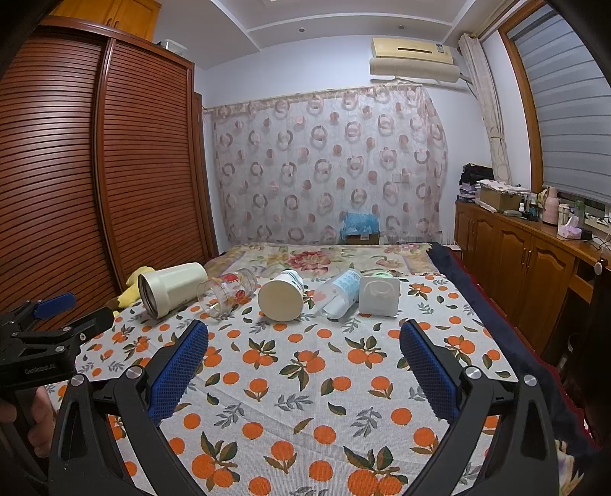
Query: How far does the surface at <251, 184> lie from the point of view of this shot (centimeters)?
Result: About 227.3 cm.
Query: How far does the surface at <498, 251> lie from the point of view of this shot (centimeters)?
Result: About 124.0 cm.
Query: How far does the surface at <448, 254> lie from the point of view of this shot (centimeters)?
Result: About 121.6 cm.
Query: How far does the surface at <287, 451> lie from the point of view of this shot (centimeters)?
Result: About 15.7 cm.
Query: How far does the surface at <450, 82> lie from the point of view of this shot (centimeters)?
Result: About 153.4 cm.
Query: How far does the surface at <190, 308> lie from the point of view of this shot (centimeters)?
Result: About 42.0 cm.
